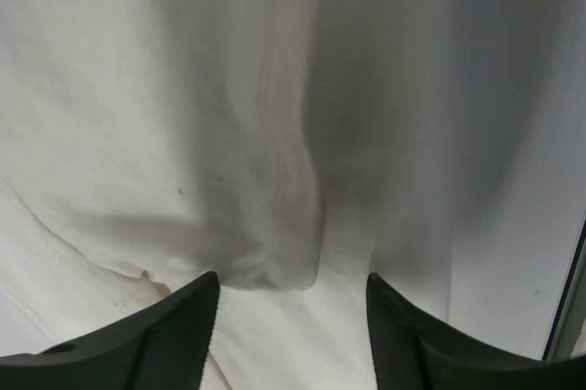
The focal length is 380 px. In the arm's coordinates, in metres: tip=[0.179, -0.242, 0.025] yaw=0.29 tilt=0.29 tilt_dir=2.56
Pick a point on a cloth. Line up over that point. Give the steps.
Cloth: pixel (291, 147)
Where the gripper would land: (296, 258)
Gap right in the picture ≈ -0.001 m
Gap up in the picture ≈ 0.049 m
Picture right, in the arm's axes = (cos(yaw), sin(yaw)) = (cos(0.29), sin(0.29)) = (0.958, 0.286)
Picture up, in the arm's axes = (-sin(yaw), cos(yaw)) = (-0.286, 0.958)
Move = gap right × picture right + gap up × picture up = -0.001 × (0.958, 0.286) + 0.049 × (-0.286, 0.958) = (-0.015, 0.047) m
Goal = tip + move = (0.179, -0.242) + (-0.015, 0.047) = (0.164, -0.195) m
Distance to move = √((-0.015)² + 0.047²) = 0.049 m
Already lined up (within 0.02 m)? 0.049 ≥ 0.02, so no
